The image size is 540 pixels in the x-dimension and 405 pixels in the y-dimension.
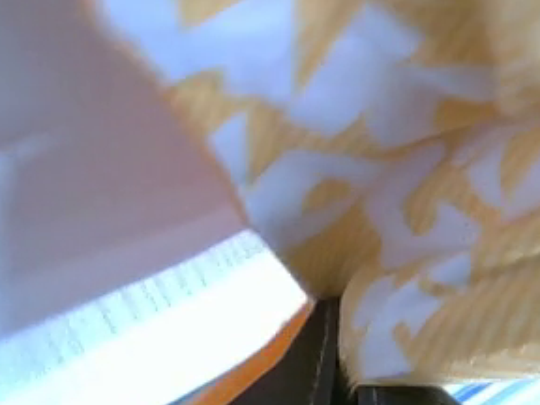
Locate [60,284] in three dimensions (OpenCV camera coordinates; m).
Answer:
(-0.060, 0.024, 0.219)

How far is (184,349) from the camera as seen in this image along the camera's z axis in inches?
9.69

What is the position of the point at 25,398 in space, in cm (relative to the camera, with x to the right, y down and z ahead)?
(-7.3, 5.9, 22.7)

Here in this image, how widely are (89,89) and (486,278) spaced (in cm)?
13.7

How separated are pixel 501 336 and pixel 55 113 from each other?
145 mm

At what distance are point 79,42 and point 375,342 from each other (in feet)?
0.42

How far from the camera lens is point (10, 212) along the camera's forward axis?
8.06 inches

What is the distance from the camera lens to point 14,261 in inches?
8.28

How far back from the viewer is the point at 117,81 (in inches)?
7.97

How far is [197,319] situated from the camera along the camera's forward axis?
0.24 meters

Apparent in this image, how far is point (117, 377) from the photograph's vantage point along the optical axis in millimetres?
238

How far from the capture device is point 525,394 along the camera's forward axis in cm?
34.0

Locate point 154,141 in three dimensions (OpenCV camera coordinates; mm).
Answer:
(-32, -17, 214)

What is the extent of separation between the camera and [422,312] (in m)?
0.10

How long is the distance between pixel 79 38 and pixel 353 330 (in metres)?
0.12

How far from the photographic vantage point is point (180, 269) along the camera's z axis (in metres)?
0.23

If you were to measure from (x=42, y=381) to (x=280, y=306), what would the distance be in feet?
0.26

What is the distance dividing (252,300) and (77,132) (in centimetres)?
8.3
